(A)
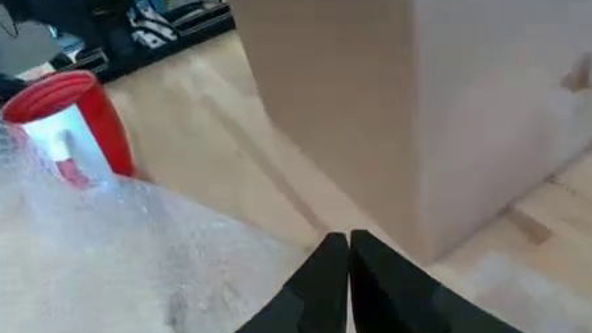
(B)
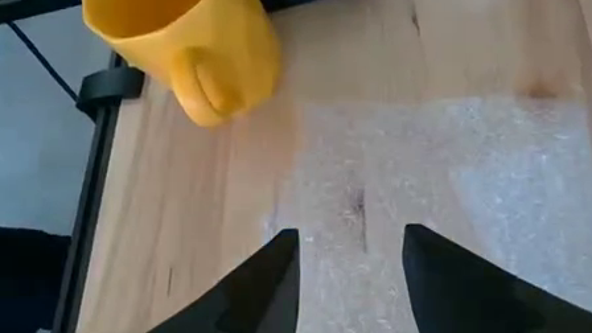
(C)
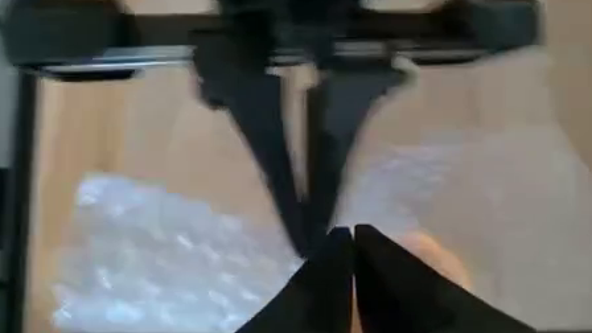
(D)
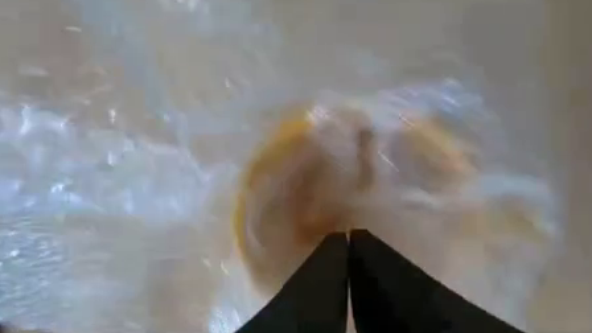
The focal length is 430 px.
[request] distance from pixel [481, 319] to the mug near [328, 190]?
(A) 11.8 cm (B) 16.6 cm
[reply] (B) 16.6 cm
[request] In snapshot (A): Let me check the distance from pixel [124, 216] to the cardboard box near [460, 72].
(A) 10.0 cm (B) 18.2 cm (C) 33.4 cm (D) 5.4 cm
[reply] (C) 33.4 cm
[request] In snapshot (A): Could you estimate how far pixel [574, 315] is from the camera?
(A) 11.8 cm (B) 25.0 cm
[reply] (B) 25.0 cm
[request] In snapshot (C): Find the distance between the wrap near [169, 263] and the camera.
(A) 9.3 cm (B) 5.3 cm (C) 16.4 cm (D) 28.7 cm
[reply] (D) 28.7 cm
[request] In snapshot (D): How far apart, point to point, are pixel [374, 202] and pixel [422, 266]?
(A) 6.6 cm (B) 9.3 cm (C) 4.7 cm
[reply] (C) 4.7 cm
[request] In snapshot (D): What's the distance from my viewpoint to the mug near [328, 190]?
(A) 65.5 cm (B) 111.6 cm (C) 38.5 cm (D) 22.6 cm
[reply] (D) 22.6 cm
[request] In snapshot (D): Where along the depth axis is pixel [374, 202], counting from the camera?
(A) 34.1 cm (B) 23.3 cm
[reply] (B) 23.3 cm
